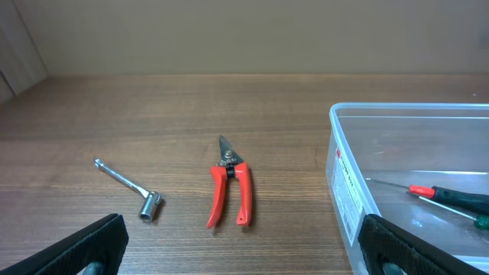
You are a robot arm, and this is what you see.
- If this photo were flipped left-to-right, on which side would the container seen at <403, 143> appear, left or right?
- Left
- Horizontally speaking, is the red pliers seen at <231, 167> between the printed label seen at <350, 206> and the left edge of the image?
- Yes
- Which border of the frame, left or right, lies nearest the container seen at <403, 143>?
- Right
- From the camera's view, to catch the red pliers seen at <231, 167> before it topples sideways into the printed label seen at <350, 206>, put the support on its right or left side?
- Right
